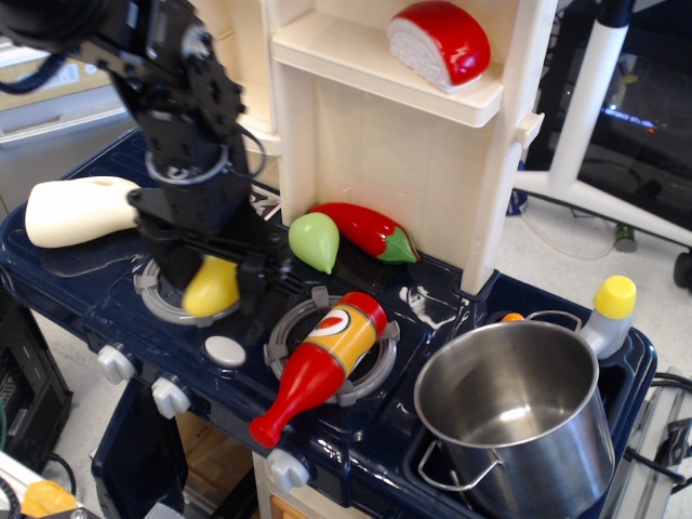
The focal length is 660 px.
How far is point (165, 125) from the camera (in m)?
0.314
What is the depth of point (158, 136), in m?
0.321
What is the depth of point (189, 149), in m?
0.322
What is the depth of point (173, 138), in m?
0.320
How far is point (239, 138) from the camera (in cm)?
36.1
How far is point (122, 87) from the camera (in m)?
0.308
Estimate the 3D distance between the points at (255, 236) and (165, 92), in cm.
9.0
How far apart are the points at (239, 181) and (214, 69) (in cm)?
8.2
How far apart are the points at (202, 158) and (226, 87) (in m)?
0.037
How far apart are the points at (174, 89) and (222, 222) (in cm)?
8.1
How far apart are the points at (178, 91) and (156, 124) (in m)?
0.020
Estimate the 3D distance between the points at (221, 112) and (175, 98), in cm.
2.2
